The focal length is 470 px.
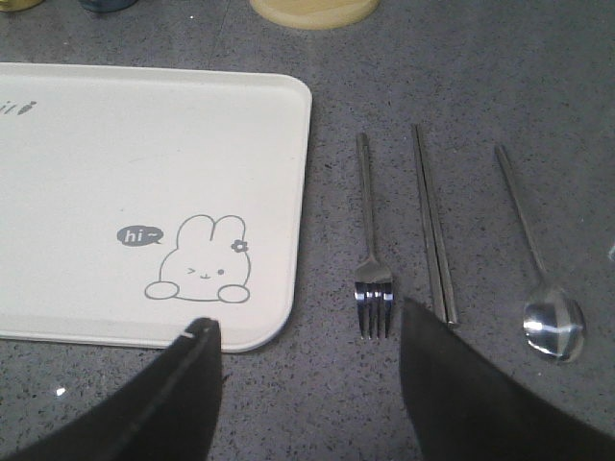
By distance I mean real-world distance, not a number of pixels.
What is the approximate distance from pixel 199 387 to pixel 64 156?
0.35 metres

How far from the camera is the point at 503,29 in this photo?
496 mm

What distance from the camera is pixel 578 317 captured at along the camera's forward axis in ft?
0.95

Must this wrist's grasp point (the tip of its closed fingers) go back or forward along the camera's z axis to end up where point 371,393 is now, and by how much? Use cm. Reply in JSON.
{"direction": "forward", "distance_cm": 15.0}

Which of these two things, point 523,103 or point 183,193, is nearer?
point 183,193

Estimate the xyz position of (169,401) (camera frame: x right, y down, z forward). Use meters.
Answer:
(-0.022, 0.030, 0.079)

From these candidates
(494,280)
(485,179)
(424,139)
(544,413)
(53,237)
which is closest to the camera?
(544,413)

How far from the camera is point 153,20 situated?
51.5 cm

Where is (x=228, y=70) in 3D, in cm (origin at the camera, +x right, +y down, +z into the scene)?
(-7.3, -14.3, 45.8)

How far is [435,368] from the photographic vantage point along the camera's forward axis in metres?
0.09

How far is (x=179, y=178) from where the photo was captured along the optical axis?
14.46 inches

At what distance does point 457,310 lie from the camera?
297 millimetres

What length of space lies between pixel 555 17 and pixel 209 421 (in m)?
0.56

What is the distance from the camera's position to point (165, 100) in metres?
0.43

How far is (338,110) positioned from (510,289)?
20.7 cm

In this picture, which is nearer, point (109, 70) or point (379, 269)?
point (379, 269)

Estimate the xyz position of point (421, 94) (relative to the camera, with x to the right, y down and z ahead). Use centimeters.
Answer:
(10.6, -11.3, 43.1)

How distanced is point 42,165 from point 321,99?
237mm

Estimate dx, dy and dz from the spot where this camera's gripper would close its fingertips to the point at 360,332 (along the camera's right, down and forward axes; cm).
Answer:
(3.1, 3.7, 16.9)

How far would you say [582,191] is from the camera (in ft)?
1.17

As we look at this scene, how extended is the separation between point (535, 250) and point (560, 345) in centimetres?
6.6

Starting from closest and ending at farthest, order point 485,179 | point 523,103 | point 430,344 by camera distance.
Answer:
point 430,344 < point 485,179 < point 523,103

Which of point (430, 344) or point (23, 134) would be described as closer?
point (430, 344)

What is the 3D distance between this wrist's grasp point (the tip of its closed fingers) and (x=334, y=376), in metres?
0.17

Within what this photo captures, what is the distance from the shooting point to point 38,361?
11.04 inches

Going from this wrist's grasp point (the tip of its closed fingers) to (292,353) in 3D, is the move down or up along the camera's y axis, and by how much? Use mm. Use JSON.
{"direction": "down", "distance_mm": 48}

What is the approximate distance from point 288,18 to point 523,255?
33.9cm
